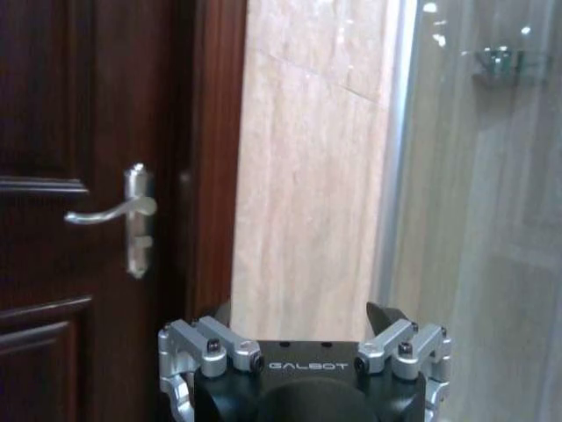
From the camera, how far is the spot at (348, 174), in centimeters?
71.1 cm
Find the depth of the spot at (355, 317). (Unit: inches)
31.6 in
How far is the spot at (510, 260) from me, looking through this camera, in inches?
24.8 in
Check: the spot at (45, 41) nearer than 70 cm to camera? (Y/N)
Y
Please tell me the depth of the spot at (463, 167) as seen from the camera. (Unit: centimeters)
70.8 cm
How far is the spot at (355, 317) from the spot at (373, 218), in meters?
0.215 m
